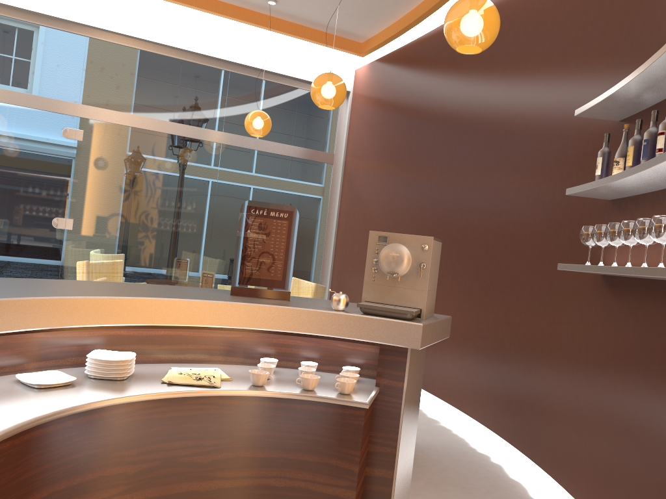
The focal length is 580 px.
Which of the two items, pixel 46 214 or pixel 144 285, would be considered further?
pixel 46 214

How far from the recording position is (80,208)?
21.2ft

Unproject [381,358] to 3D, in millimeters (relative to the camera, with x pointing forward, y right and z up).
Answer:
(2291, 192, -435)

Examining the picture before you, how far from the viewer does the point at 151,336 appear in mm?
2243

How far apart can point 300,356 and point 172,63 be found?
5419mm

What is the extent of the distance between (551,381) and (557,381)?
8cm

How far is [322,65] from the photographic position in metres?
7.57

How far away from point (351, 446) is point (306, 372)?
32cm

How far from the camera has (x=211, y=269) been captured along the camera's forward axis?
7.15 m

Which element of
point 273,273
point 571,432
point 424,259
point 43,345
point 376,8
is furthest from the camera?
point 376,8

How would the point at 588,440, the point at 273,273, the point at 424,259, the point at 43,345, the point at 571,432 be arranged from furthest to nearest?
the point at 571,432 > the point at 588,440 > the point at 273,273 > the point at 424,259 > the point at 43,345

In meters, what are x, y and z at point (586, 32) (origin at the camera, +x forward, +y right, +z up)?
(3.74, 1.65, 1.41)

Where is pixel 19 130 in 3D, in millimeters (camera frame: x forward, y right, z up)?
(6168, -3356, 1276)

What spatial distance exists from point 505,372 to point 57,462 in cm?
342

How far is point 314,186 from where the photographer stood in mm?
7704

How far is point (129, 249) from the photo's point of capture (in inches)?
264

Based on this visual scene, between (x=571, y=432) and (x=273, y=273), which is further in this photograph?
(x=571, y=432)

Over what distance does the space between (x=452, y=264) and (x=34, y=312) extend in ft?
13.5

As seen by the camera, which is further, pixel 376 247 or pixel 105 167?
pixel 105 167

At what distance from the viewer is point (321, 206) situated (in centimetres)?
777

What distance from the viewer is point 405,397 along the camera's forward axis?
227 centimetres

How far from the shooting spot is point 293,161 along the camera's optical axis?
7554 mm

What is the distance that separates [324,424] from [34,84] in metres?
5.75
